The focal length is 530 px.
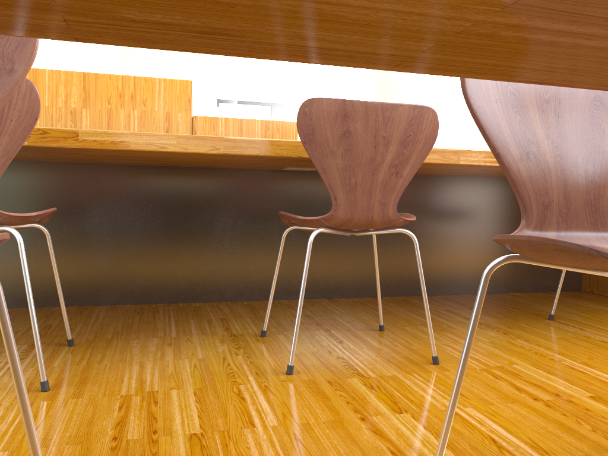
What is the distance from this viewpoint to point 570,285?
105 inches

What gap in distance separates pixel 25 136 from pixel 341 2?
106 cm

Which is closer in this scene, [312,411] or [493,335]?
[312,411]

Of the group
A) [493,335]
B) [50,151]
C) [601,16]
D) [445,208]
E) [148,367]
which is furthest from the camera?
[445,208]

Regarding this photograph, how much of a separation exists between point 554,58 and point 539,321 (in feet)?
5.82

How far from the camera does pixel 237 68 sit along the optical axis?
6.84m

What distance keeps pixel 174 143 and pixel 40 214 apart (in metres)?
0.38

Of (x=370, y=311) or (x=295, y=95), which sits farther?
(x=295, y=95)

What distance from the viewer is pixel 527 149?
2.70ft

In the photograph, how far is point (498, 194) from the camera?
2.52 metres

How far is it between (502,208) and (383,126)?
1409 millimetres

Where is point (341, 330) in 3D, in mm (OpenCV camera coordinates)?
(127, 345, 1774)

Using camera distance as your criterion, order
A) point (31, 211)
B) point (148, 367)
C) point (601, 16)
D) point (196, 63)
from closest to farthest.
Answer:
point (601, 16) < point (148, 367) < point (31, 211) < point (196, 63)

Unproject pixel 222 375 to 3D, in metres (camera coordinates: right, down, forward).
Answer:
(-0.20, 0.36, 1.30)

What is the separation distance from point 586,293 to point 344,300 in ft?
4.16

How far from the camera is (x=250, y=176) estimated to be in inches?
86.6

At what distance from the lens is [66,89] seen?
87.0 inches

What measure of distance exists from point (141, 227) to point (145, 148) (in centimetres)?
77

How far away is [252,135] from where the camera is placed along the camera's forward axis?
2418mm

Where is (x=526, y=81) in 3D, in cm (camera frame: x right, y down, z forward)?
(21, -14, 49)

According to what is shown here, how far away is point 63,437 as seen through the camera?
952 millimetres

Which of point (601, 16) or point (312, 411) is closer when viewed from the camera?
point (601, 16)

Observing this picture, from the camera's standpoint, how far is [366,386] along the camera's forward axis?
1250mm
